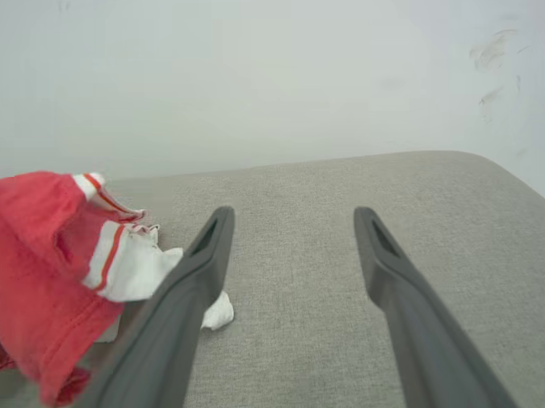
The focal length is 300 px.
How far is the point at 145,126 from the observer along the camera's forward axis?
23.67 inches

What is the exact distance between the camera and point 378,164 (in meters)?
0.44

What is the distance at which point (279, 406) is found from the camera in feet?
0.65

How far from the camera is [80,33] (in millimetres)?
510

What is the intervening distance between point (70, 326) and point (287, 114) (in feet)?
1.67

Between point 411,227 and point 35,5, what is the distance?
0.66 m

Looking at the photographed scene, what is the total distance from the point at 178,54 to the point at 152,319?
1.837ft

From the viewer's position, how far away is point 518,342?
20.9 centimetres

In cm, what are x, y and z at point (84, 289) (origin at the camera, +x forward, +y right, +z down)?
(17.5, -10.6, 4.9)

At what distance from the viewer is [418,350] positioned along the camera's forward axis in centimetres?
6.2

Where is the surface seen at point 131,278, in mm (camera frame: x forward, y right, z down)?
(188, -86, 45)

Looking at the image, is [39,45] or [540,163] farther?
[540,163]

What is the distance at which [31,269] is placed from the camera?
0.17 metres

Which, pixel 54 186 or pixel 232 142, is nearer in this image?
pixel 54 186

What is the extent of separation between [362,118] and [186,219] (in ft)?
1.36

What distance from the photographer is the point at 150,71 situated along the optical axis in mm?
545

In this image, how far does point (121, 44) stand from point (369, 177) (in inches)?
18.63

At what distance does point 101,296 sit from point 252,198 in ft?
0.75

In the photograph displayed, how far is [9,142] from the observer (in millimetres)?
618

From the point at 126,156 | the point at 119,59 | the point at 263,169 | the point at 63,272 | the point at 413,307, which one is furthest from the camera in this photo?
the point at 126,156

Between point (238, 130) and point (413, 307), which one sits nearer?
point (413, 307)

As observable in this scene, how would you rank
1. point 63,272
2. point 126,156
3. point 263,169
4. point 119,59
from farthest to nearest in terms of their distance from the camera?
point 126,156 > point 119,59 > point 263,169 > point 63,272

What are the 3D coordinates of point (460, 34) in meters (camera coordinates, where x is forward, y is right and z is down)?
(0.512, 0.340, -0.308)
